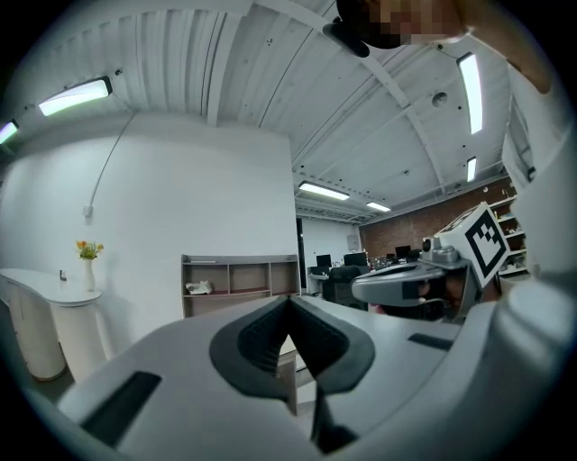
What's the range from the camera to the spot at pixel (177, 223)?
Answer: Roughly 889 millimeters.
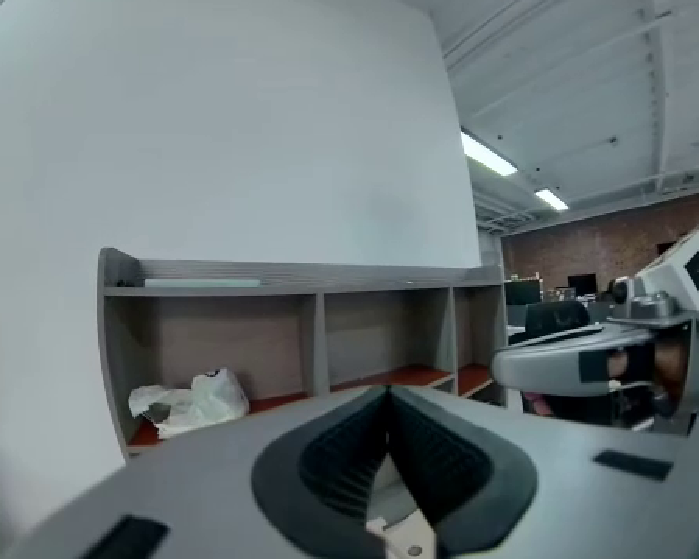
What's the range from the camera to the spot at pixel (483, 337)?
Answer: Roughly 675 millimeters.
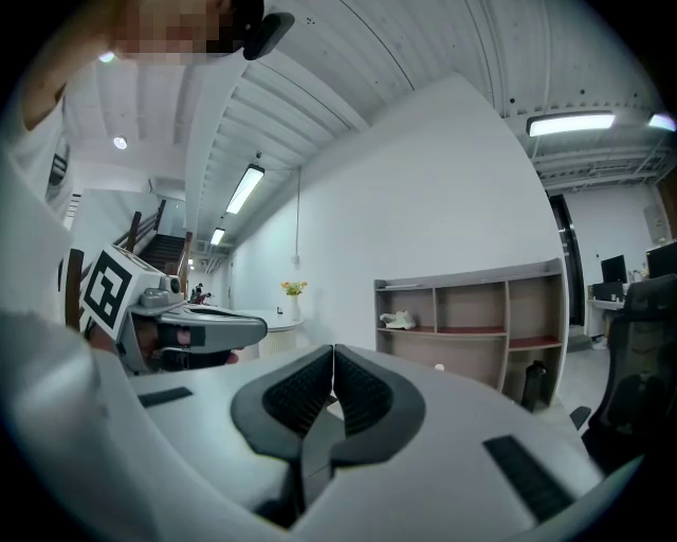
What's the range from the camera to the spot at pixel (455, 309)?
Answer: Roughly 686 millimeters.
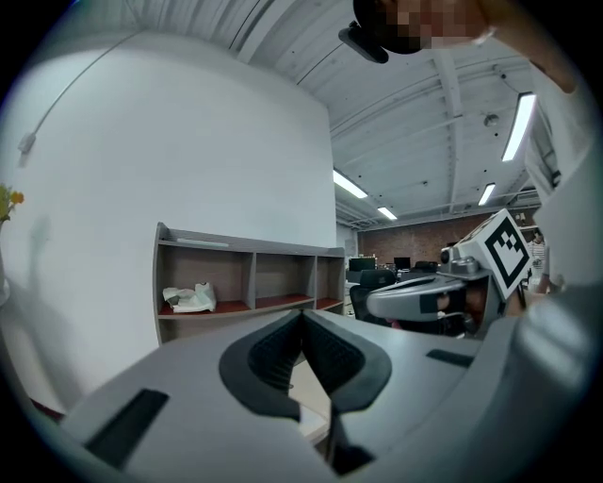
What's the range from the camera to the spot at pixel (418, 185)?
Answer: Roughly 2584 millimeters.
